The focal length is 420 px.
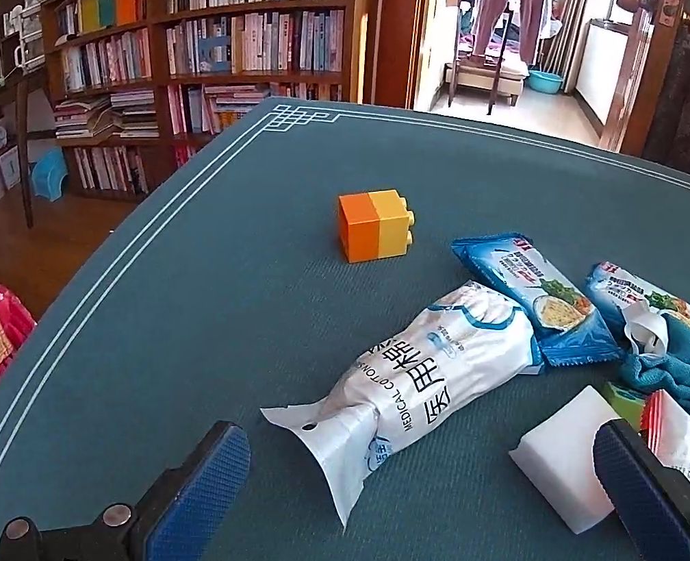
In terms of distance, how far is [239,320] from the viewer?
24.1 centimetres

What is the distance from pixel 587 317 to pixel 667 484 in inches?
6.27

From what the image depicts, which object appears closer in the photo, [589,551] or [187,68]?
[589,551]

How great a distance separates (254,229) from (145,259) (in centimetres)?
8.5

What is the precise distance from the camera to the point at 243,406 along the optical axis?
0.652 feet

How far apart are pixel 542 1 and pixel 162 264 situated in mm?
2644

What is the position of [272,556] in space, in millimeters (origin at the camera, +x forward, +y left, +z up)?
(144, 35, -110)

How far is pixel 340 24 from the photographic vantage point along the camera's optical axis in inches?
44.98

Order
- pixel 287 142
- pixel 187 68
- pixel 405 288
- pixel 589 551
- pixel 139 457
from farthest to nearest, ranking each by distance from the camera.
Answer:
1. pixel 187 68
2. pixel 287 142
3. pixel 405 288
4. pixel 139 457
5. pixel 589 551

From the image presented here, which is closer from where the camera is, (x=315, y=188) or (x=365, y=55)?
(x=315, y=188)

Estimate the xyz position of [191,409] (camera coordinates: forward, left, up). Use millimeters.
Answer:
(198, 80, -63)

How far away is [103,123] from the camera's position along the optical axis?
1.612 m

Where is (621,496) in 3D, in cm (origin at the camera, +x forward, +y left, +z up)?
(7.6, -6.5, -5.3)

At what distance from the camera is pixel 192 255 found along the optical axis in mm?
287

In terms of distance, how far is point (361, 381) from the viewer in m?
0.157

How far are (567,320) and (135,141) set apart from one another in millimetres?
1863

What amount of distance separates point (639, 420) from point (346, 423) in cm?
13.3

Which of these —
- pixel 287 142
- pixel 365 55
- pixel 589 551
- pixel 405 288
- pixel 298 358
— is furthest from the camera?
pixel 365 55

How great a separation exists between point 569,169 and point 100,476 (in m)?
0.451

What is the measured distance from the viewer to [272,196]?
13.29 inches

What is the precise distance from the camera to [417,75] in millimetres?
1377

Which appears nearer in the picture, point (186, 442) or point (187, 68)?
point (186, 442)

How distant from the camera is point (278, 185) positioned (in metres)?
0.349
